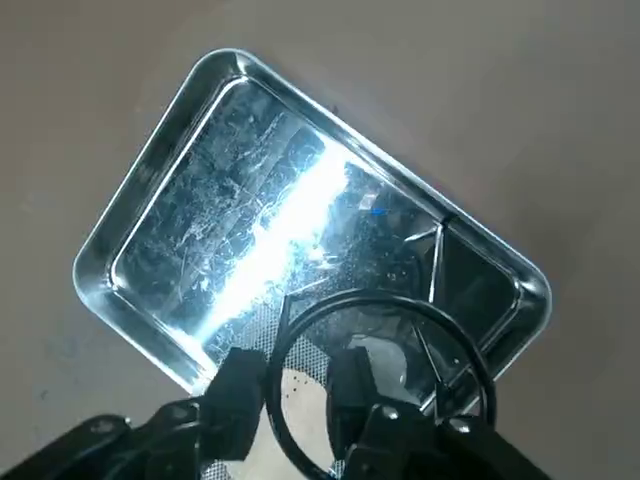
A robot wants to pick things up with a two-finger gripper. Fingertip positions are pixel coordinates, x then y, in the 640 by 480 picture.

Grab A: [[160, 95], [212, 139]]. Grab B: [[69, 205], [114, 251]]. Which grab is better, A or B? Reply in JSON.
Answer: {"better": "A", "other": "off_balance"}

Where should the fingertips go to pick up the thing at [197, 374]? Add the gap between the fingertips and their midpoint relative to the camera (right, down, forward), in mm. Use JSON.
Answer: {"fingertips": [[292, 58], [294, 132]], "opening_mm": 47, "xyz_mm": [-19, -95, 247]}

